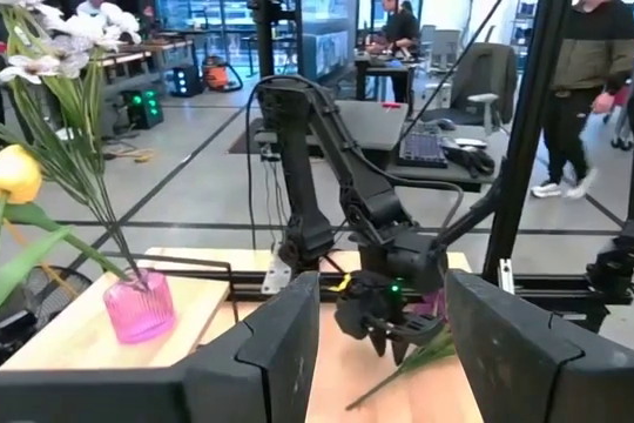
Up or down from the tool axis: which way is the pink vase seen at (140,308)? down
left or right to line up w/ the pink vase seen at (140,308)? left
